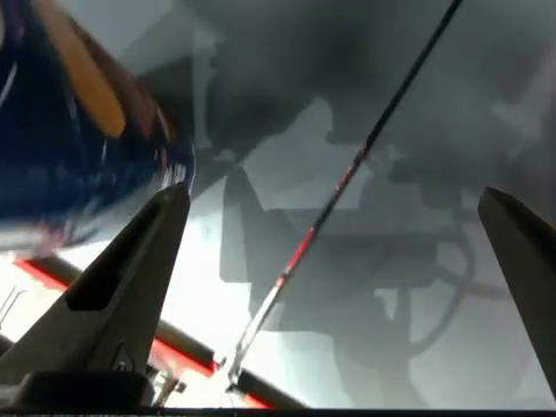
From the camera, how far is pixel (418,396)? 18.5 cm
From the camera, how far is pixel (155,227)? 9.9 cm
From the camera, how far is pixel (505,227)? 10.0 cm
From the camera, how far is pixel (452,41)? 19.6 cm
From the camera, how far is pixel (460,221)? 19.0 cm
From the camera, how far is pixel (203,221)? 19.4 cm
